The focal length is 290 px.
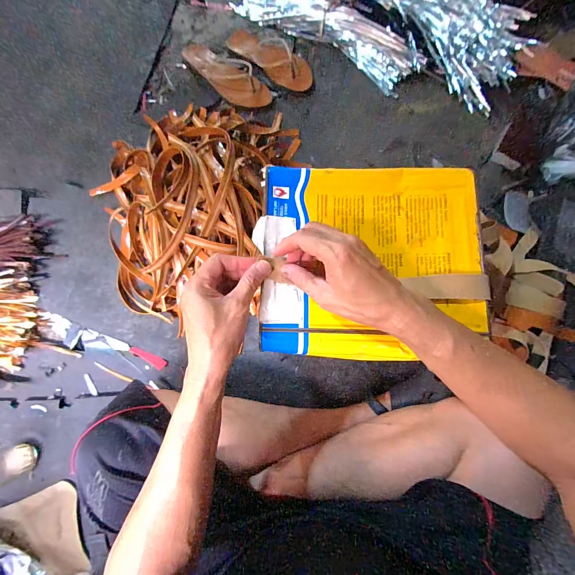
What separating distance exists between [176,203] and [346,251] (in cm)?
34.0

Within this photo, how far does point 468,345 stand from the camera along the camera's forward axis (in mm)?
267

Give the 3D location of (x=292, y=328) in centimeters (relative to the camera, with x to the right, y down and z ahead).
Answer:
(0.5, 4.6, 32.9)

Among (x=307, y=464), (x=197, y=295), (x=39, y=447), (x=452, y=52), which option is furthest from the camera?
(x=452, y=52)

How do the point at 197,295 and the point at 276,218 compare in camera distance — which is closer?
the point at 197,295

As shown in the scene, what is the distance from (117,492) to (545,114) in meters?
1.032

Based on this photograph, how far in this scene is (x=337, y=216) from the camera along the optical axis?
358 mm

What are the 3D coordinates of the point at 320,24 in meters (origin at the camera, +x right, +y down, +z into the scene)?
(0.082, -0.655, 0.721)

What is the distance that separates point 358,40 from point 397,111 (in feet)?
0.667

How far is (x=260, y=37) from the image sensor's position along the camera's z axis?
0.736 metres

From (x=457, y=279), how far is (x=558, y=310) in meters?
0.326

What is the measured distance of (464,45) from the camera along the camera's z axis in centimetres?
63.3

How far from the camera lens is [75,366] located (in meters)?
0.558

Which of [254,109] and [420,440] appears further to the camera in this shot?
[254,109]

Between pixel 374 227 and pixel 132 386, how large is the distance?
0.407 meters

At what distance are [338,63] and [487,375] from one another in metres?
0.787

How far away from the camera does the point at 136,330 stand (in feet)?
1.825

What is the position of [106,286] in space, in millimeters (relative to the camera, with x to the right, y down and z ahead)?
(-377, -3, 604)

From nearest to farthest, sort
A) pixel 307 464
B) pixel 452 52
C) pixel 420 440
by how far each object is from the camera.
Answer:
pixel 420 440
pixel 307 464
pixel 452 52

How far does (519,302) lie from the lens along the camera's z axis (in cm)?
53.0

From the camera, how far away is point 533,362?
0.500 metres

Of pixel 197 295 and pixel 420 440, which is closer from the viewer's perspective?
pixel 197 295

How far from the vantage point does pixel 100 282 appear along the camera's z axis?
0.605 meters
